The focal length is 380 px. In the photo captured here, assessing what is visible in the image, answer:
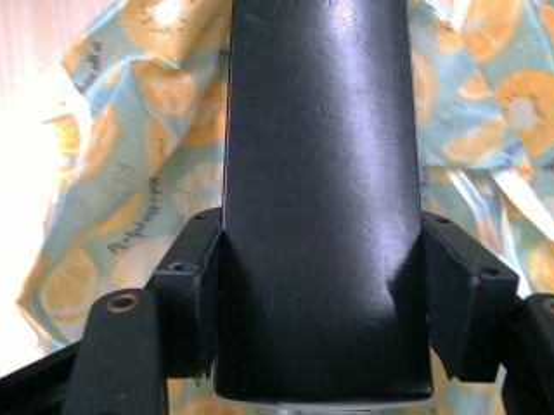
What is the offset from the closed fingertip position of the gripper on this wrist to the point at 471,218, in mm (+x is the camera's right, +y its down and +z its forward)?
(91, -1, 81)

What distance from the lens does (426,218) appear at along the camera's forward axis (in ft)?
0.317

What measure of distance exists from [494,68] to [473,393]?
0.169 meters

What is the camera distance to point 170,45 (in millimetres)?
181

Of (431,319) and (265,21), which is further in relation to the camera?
(265,21)

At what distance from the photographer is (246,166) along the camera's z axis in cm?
9.8

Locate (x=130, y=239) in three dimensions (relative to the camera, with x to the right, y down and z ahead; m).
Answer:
(-0.081, 0.018, 0.210)

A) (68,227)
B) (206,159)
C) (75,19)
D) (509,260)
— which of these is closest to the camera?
(68,227)

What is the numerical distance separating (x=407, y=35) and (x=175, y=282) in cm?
10.0

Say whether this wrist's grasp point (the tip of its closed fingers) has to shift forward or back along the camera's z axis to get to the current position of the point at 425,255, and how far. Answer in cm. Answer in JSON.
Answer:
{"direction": "back", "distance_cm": 2.2}

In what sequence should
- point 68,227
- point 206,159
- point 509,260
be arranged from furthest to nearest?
point 206,159, point 509,260, point 68,227

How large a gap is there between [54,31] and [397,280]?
0.278m

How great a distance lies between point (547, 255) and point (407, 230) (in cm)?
13.1

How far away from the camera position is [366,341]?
0.282ft

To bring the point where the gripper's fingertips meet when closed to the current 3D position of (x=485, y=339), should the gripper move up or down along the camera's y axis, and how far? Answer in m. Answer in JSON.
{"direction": "down", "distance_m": 0.019}

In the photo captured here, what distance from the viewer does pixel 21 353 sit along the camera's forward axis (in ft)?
0.637

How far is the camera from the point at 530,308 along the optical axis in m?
0.065

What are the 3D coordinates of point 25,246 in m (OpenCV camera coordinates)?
(-0.141, 0.022, 0.211)

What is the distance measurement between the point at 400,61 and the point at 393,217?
0.160ft

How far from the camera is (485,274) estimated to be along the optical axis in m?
0.070

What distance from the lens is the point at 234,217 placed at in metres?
0.094

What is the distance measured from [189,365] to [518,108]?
0.653ft

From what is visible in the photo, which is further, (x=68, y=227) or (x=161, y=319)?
(x=68, y=227)

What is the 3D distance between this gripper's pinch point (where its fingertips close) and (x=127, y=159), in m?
0.106

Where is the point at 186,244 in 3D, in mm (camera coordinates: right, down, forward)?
(-20, 8, 83)

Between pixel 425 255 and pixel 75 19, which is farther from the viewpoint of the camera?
pixel 75 19

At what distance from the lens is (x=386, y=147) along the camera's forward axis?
99 mm
